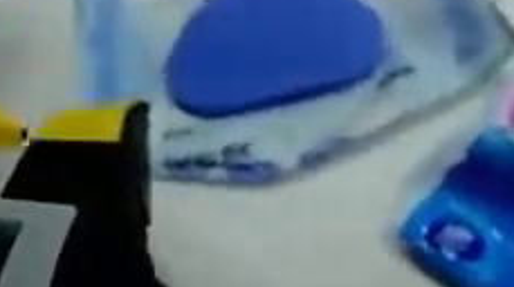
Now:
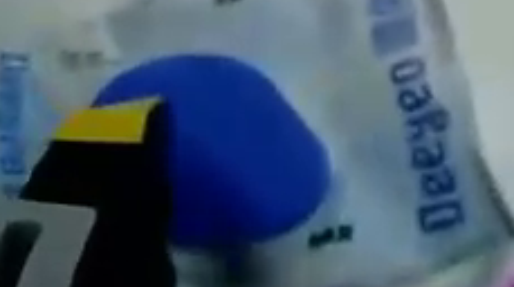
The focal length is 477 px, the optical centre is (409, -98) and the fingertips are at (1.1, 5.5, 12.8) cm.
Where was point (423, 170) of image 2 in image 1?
[456, 25]
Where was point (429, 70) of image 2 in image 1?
out of view
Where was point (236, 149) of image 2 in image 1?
[315, 29]
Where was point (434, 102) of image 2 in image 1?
out of view
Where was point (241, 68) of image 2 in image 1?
out of view
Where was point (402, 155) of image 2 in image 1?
[439, 19]
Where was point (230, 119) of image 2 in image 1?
[304, 14]
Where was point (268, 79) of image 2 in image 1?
out of view
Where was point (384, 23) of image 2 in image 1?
out of view
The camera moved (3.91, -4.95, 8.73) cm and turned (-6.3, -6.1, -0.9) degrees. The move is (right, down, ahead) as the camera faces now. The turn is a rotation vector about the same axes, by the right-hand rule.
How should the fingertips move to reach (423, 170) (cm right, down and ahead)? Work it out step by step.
Match in image 1: (456, 25)
Lens distortion: too large to triangulate
Estimated depth ≈ 13.0 cm
Right of the camera ≈ 0.4 cm
Down from the camera ≈ 8.3 cm
From the fingertips = (right, down, depth) - fingertips = (0.4, 8.3, 13.0) - (1.1, 5.5, 12.8) = (-0.7, 2.8, 0.2) cm
Would the fingertips close on that exact spot? no
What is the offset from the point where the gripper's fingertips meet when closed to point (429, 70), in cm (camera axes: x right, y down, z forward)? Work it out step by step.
Match in image 1: out of view, so can't triangulate
Estimated depth ≈ 15.0 cm
Right of the camera ≈ 0.7 cm
Down from the camera ≈ 5.6 cm
From the fingertips = (right, down, depth) - fingertips = (0.7, 5.6, 15.0) - (1.1, 5.5, 12.8) = (-0.4, 0.1, 2.2) cm
Would the fingertips close on that exact spot? no
